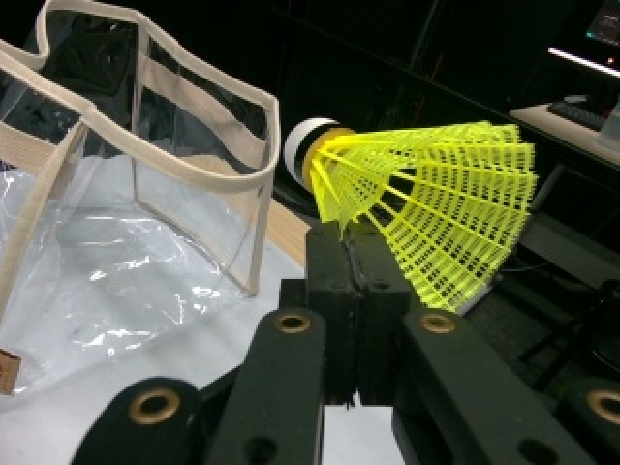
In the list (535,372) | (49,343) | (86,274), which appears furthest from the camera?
(535,372)

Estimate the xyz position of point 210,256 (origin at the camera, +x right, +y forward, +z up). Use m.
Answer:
(-0.108, 0.453, -0.026)

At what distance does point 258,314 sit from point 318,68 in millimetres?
1254

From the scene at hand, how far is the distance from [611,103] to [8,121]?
1.495 metres

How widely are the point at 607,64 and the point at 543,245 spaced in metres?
0.580

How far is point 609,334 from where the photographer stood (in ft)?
2.955

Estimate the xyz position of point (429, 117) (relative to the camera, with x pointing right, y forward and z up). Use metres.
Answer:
(0.511, 1.814, 0.496)

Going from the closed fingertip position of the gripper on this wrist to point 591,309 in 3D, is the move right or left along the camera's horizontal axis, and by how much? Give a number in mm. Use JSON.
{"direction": "right", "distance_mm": 625}

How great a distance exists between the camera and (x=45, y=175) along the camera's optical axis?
9.34 inches

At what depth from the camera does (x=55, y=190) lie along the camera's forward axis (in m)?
0.244

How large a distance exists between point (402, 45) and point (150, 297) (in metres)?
1.655

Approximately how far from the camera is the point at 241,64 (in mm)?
1302

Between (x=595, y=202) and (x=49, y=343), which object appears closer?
(x=49, y=343)

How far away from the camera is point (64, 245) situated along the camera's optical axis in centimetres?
40.9

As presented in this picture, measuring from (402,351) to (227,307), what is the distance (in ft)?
1.131

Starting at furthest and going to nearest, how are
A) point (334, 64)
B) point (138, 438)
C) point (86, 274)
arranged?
point (334, 64)
point (86, 274)
point (138, 438)

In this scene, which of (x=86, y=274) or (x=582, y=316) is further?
(x=582, y=316)

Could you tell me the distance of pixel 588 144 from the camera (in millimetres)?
985

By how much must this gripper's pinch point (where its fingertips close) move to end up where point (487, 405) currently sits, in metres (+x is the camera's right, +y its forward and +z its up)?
(0.015, -0.059, -0.016)

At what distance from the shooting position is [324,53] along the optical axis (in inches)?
56.56

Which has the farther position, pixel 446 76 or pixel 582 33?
pixel 446 76

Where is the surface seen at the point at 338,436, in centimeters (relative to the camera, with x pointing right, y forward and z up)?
(2.1, 32.3, -15.7)

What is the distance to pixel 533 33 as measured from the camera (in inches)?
51.11

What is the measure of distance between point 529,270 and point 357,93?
1.004 m

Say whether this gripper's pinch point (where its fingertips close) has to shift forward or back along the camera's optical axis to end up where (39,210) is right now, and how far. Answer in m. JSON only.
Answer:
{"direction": "forward", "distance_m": 0.127}

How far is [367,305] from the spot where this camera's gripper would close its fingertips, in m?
0.036

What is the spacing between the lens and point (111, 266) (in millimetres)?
405
